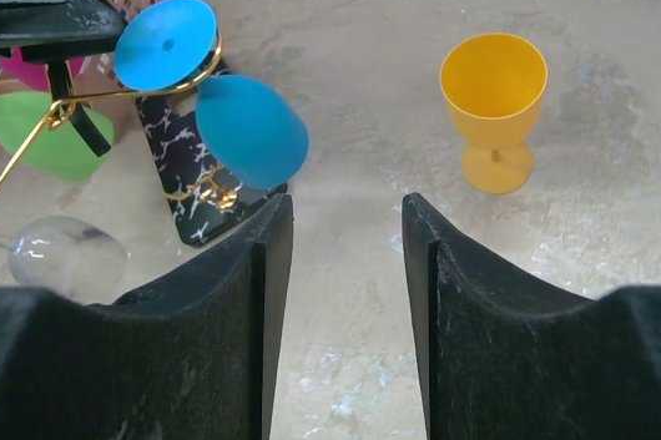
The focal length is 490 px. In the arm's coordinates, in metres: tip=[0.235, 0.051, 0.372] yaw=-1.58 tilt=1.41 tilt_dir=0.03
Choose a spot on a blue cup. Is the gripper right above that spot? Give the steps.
Blue cup: at (255, 133)
Going straight down, the gripper lands at: (455, 349)
Offset right in the picture: about -0.125 m
Offset up in the picture: about 0.144 m
Picture right, in the arm's axes = (cos(yaw), sin(yaw)) = (cos(-1.58), sin(-1.58)) = (-0.009, -1.000)
Picture up, in the arm's axes = (-sin(yaw), cos(yaw)) = (1.000, -0.009)
Move = offset right * picture right + offset up * picture up = -0.125 * (-0.009, -1.000) + 0.144 * (1.000, -0.009) = (0.145, 0.124) m
Goal = tip + move = (0.235, 0.051) + (0.145, 0.124) = (0.380, 0.175) m
Distance to move = sqrt(0.145^2 + 0.124^2) = 0.191 m
Lined up (within 0.02 m)? 0.191 >= 0.02, so no
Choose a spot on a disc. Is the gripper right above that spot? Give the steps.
Disc: at (165, 43)
Going straight down, the gripper lands at: (455, 349)
Offset right in the picture: about -0.146 m
Offset up in the picture: about 0.162 m
Picture right, in the arm's axes = (cos(yaw), sin(yaw)) = (cos(-1.58), sin(-1.58)) = (-0.009, -1.000)
Picture up, in the arm's axes = (-sin(yaw), cos(yaw)) = (1.000, -0.009)
Move = offset right * picture right + offset up * picture up = -0.146 * (-0.009, -1.000) + 0.162 * (1.000, -0.009) = (0.163, 0.145) m
Goal = tip + move = (0.235, 0.051) + (0.163, 0.145) = (0.398, 0.196) m
Distance to move = sqrt(0.163^2 + 0.145^2) = 0.218 m
Lined up (within 0.02 m)? 0.218 >= 0.02, so no
